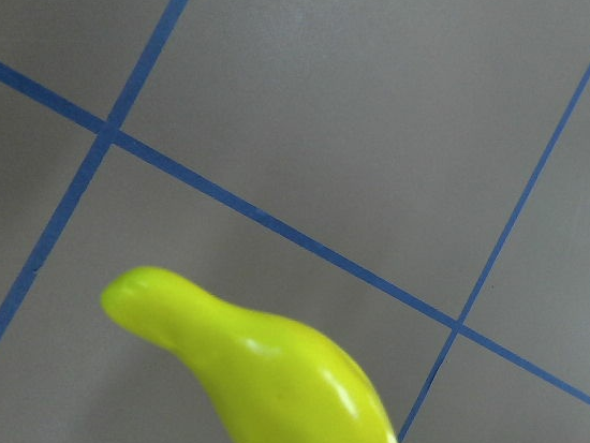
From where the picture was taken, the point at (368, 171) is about 17.2 inches away.
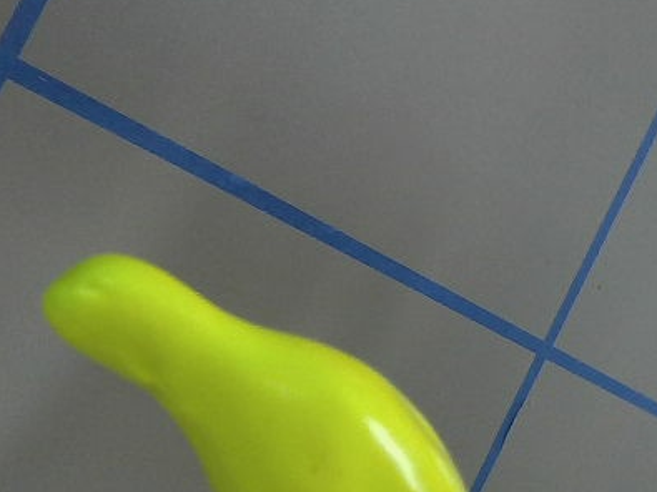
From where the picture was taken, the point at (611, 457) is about 24.1 inches away.
